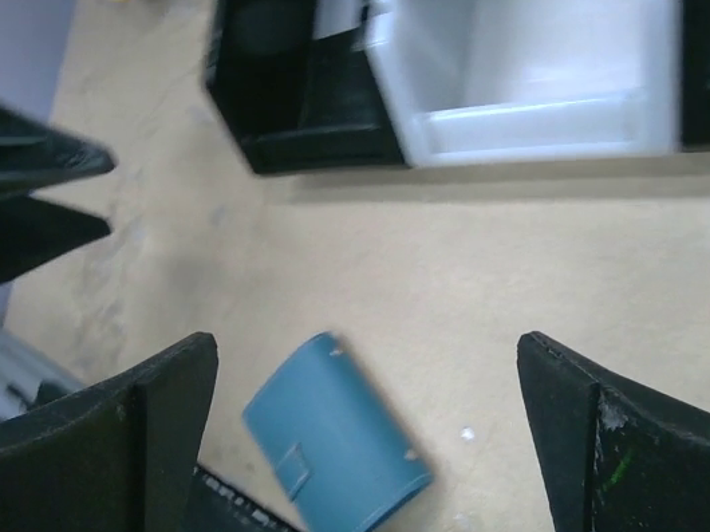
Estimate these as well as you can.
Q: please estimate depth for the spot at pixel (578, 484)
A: Approximately 104 millimeters.
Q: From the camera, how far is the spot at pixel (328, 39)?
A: Approximately 366 millimeters.
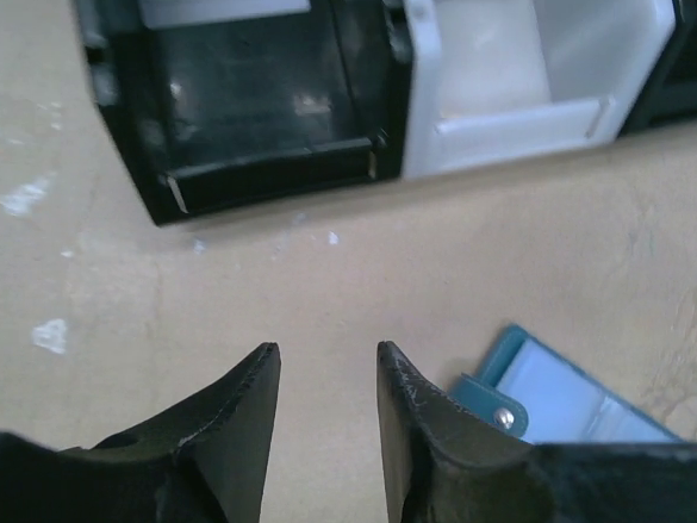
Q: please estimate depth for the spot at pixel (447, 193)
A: Approximately 266 millimeters.
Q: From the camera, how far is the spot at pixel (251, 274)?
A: Approximately 247 millimeters.
